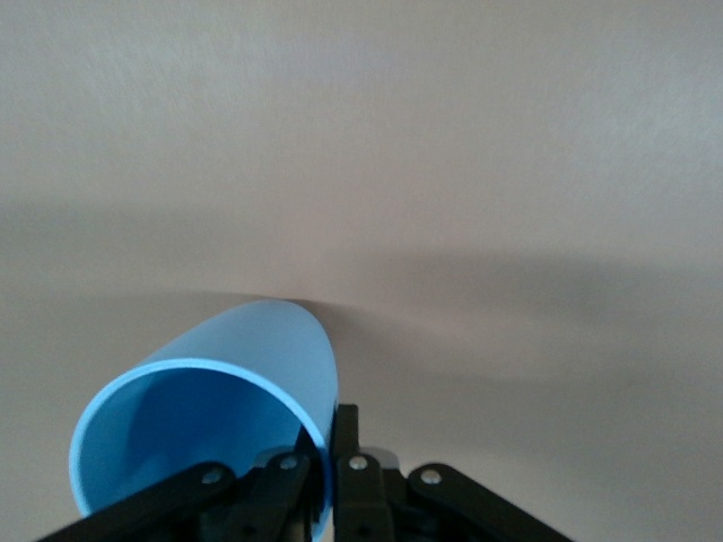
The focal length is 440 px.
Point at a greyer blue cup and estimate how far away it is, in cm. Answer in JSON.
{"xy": [227, 394], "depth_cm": 21.5}
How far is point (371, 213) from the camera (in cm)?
21.8
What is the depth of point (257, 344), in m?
0.151
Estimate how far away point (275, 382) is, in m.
0.130
